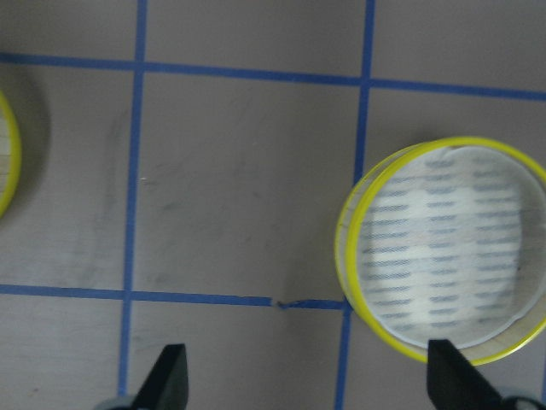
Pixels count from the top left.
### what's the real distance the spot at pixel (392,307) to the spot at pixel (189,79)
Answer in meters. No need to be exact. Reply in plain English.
The 3D distance between the spot at pixel (392,307) and the spot at pixel (189,79) comes to 0.32 m.

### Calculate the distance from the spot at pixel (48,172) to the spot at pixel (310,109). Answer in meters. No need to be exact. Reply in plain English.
The segment joining the spot at pixel (48,172) and the spot at pixel (310,109) has a length of 0.28 m.

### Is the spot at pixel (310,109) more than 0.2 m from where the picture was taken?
yes

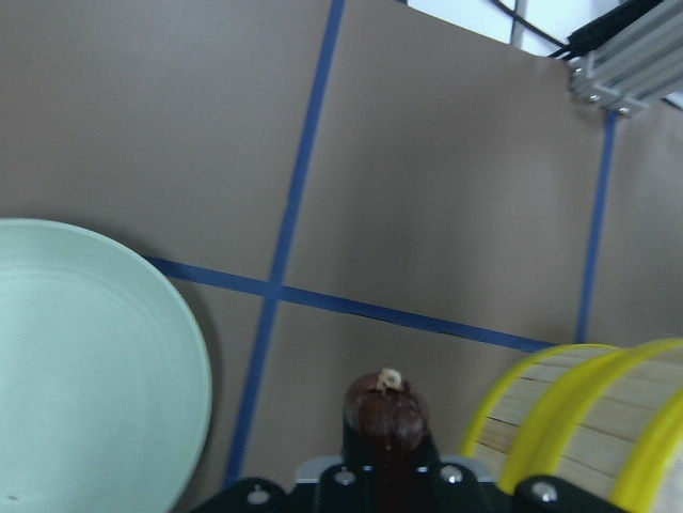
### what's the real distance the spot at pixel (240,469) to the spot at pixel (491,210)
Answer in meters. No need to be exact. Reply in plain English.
The 3D distance between the spot at pixel (240,469) and the spot at pixel (491,210) comes to 0.25 m.

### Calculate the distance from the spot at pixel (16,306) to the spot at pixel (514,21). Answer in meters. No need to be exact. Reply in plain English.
The segment joining the spot at pixel (16,306) and the spot at pixel (514,21) has a length of 0.42 m.

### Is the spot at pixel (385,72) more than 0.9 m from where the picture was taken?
no

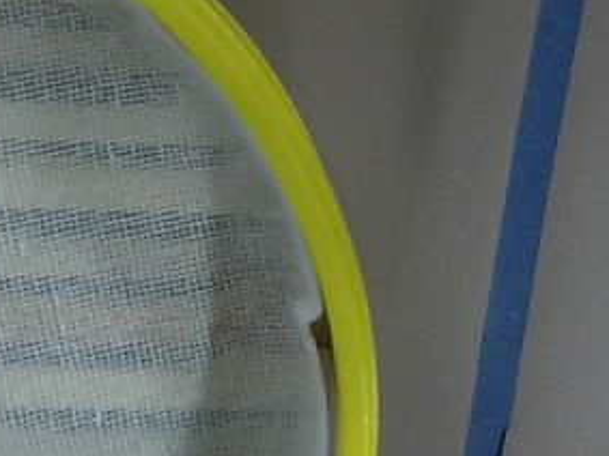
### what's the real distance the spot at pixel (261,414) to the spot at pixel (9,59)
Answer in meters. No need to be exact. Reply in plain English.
The 3D distance between the spot at pixel (261,414) and the spot at pixel (9,59) comes to 0.09 m.

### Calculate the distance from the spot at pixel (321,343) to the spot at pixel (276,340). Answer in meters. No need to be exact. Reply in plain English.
The segment joining the spot at pixel (321,343) and the spot at pixel (276,340) has a length of 0.02 m.

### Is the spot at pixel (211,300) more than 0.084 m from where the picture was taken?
yes

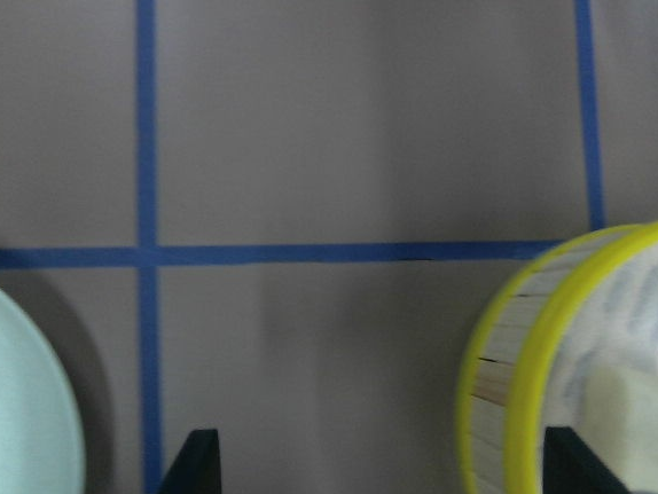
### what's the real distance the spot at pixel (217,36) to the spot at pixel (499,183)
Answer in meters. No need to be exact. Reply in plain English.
The 3D distance between the spot at pixel (217,36) and the spot at pixel (499,183) comes to 0.17 m.

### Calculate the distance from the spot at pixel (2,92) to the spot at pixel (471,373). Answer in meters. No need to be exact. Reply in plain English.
The segment joining the spot at pixel (2,92) and the spot at pixel (471,373) has a length of 0.27 m.

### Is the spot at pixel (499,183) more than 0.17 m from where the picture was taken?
yes

